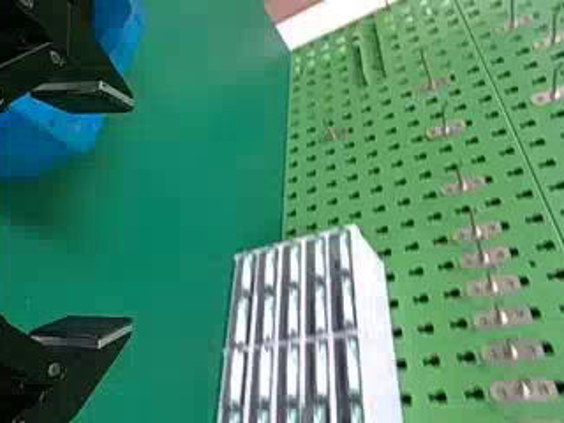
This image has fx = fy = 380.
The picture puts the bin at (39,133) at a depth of 31 cm.
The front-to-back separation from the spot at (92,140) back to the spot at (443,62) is 53 cm.
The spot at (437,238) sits 65 cm from the camera.
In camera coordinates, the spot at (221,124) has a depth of 74 cm.
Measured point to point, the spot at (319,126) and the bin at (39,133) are 74 cm apart.
